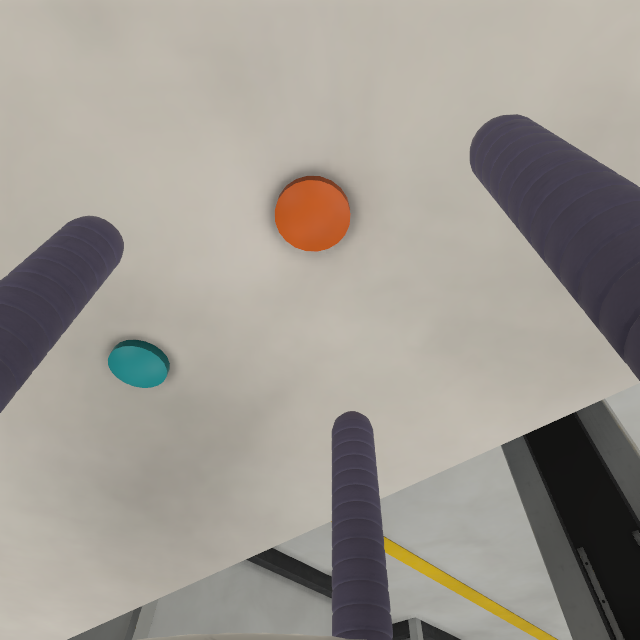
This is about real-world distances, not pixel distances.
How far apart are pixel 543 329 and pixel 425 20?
17.2cm

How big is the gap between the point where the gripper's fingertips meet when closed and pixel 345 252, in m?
0.083

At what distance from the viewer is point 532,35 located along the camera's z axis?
0.161m

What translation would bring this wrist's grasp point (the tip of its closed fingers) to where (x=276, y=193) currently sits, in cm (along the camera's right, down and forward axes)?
(-1.8, -4.9, 6.0)

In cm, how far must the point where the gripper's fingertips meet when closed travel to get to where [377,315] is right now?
10.8

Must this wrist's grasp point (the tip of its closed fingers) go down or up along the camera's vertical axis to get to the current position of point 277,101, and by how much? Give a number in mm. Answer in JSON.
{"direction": "up", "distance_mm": 80}

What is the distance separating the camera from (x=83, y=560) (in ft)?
1.460

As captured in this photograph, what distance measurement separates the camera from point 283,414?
29.6 centimetres

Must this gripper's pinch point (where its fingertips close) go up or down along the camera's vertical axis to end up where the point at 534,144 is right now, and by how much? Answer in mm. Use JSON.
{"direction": "up", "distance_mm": 23}

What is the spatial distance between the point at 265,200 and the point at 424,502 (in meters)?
2.017

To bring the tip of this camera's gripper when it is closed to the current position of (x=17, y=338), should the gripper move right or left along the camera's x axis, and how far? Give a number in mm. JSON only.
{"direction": "left", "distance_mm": 58}

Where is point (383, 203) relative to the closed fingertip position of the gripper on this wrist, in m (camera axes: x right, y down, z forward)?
(0.032, -0.044, 0.061)

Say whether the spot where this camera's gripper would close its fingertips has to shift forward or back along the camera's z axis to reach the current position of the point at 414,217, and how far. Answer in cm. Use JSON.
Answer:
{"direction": "forward", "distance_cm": 6.5}

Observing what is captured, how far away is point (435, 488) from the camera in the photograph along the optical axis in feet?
6.131

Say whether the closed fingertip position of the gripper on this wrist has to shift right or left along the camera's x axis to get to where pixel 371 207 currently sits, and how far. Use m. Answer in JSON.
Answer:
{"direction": "right", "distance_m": 0.027}

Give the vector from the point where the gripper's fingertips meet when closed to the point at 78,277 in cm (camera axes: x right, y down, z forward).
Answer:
(-5.7, 0.1, -3.6)

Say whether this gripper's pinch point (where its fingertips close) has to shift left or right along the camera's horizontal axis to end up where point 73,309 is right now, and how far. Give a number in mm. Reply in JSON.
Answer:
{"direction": "left", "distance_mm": 56}

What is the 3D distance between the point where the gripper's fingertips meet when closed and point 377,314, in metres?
0.108

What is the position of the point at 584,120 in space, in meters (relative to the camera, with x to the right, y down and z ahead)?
(0.111, -0.084, 0.178)

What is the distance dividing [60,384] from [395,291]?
228 millimetres
